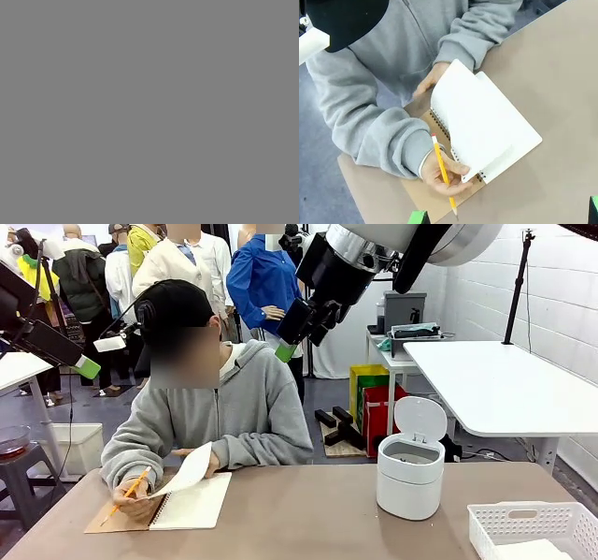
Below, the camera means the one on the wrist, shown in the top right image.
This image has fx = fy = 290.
How far is the point at [540, 135] from me, looking through this camera (centimetres)?
About 55 cm.
Tell me the distance from the viewpoint to the yellow pencil located at [443, 171]. I need it in centimetres.
Around 51 cm.
The yellow pencil located at [443, 171] and the point at [487, 127]: distance (centimetres)?
Somewhere around 14 cm.
Who's farther from the camera here, the point at [562, 219] or the point at [470, 159]?
The point at [470, 159] is deeper.
How far away does the point at [548, 30] sit from the point where this was shot (centimetres)?
I'd say 64 cm.
What is the distance between the camera and the point at [487, 127] (centimetres)?
About 58 cm from the camera.
How far from the camera would you say the point at [536, 218] is (centimetres)?
Approximately 49 cm.
what is distance of the point at [528, 215] to the camera
I need it in centimetres.
It's roughly 50 cm from the lens.
